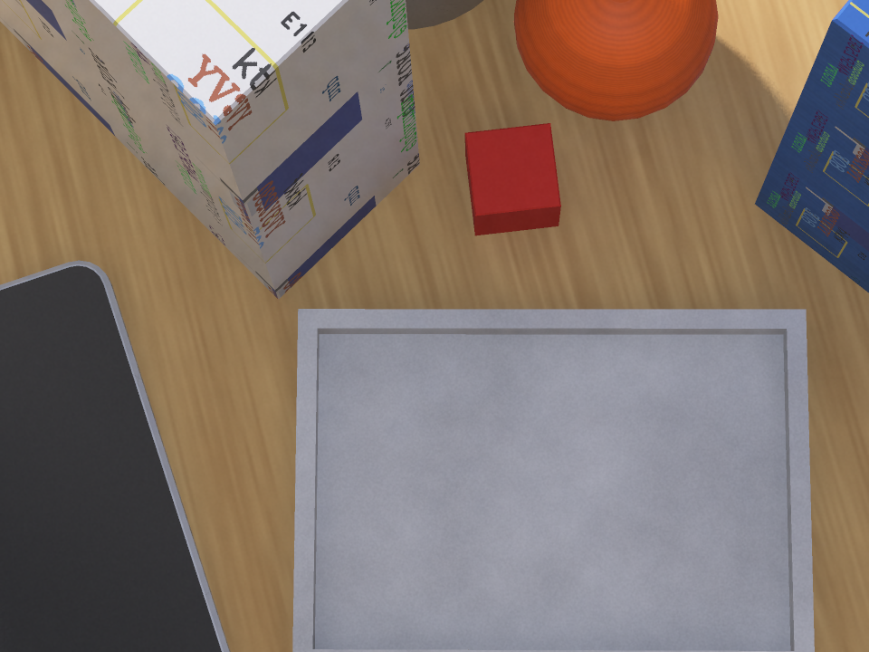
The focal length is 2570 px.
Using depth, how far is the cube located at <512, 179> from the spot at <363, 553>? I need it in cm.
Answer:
Around 11.9 cm
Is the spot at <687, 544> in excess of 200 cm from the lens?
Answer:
No
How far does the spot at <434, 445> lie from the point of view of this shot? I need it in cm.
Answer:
Around 76.5 cm
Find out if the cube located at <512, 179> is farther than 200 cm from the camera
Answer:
No
